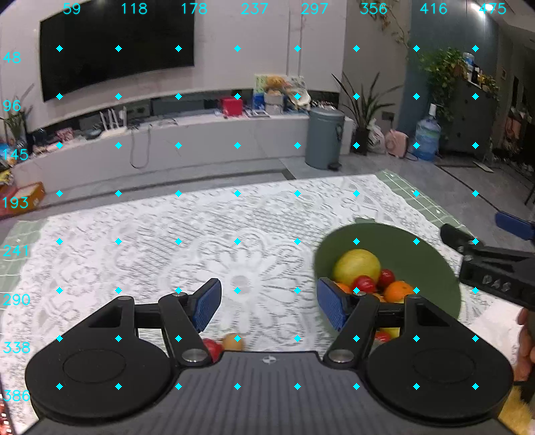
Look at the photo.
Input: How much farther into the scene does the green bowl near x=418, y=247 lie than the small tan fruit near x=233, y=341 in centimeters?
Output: ~6.3 cm.
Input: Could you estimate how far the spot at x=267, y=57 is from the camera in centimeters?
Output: ~157.2 cm.
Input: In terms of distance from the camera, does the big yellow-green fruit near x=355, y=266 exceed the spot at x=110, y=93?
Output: No.
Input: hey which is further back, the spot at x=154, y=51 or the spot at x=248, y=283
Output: The spot at x=154, y=51.
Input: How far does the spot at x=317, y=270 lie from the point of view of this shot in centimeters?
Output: ~28.1 cm.
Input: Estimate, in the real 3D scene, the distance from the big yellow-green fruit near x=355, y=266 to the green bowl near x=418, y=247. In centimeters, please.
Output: ~10.7 cm.
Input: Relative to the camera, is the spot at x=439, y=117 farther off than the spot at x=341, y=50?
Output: Yes.
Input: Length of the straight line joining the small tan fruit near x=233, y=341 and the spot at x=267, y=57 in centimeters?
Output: ~190.2 cm.
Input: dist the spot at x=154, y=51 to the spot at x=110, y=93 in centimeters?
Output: ~44.7 cm.
